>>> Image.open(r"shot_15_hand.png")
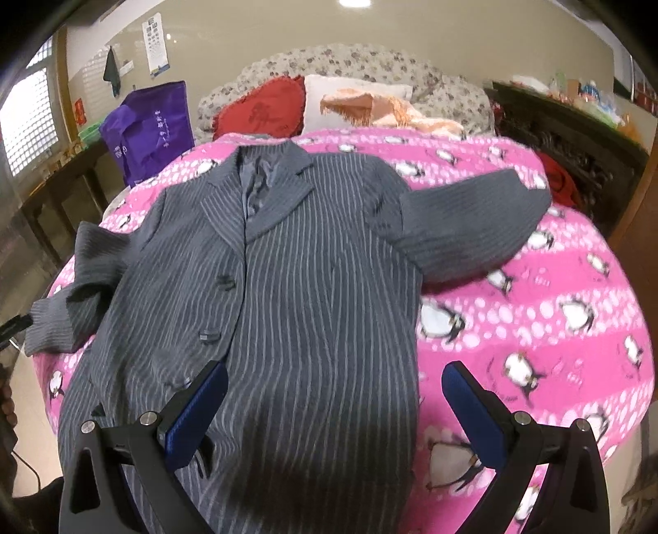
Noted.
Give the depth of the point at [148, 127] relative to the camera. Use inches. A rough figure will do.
20
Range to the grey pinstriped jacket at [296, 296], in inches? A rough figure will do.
10
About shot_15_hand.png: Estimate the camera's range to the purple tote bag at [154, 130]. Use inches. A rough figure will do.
21
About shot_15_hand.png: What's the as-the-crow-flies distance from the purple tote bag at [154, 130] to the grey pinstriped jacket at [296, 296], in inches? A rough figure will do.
31
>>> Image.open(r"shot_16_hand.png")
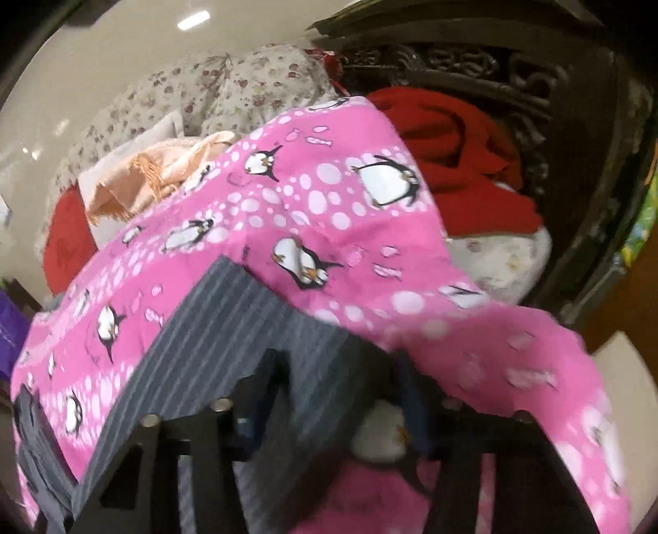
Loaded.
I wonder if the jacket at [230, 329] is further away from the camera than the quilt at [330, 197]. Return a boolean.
false
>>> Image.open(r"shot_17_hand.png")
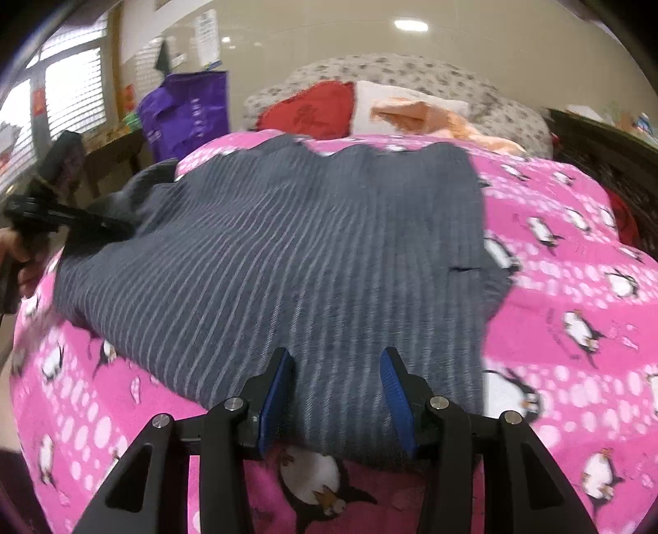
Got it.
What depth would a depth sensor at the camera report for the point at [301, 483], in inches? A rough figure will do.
4
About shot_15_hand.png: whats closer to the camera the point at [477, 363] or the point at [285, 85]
point at [477, 363]
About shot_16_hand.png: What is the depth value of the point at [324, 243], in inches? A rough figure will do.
8
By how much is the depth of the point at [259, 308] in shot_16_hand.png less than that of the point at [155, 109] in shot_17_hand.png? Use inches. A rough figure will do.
13
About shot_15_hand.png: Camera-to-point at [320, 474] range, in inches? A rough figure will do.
5
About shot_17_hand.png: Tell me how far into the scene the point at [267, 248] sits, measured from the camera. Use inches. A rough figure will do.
7
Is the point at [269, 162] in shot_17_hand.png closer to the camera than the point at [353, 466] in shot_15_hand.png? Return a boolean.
false
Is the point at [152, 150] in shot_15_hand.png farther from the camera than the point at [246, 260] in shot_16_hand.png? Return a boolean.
true
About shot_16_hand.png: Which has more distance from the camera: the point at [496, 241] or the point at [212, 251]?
point at [496, 241]
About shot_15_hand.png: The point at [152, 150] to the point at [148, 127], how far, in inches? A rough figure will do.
3
